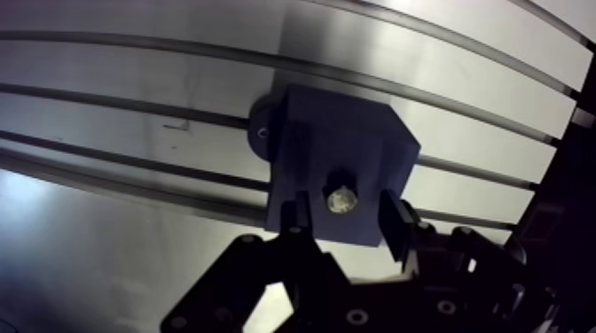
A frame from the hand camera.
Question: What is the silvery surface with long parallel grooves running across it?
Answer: It looks like a slotted metal table or plate.

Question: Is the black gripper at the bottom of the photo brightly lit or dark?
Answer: Dark

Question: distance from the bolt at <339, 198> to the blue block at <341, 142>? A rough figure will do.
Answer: Approximately 0.03 meters

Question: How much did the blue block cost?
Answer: Can't tell from the photo.

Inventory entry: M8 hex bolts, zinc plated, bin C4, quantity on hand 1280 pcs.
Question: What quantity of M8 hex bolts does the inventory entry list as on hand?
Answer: The entry lists 1280 pcs on hand.

